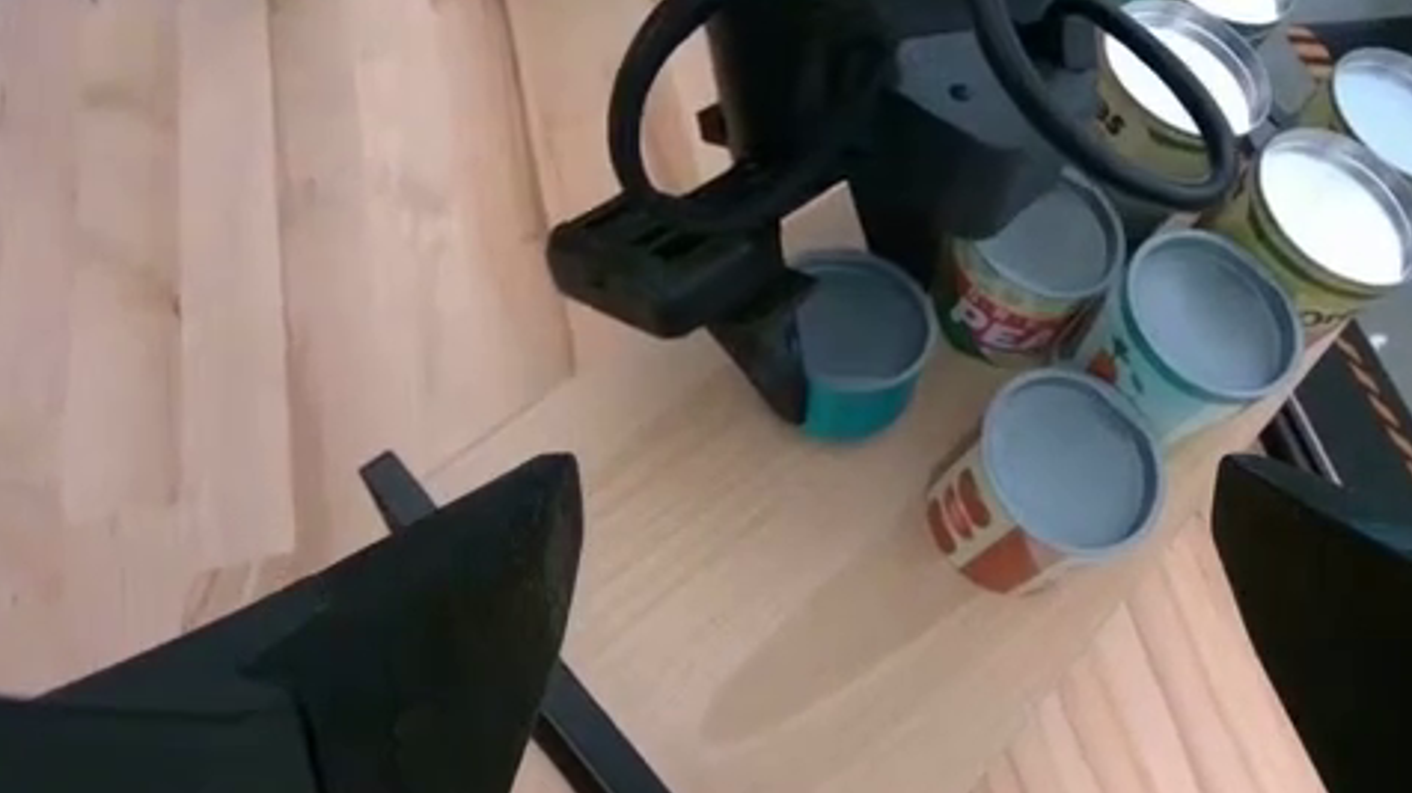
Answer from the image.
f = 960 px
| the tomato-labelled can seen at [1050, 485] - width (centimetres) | 8.1 |
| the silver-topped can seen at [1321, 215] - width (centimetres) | 6.3 |
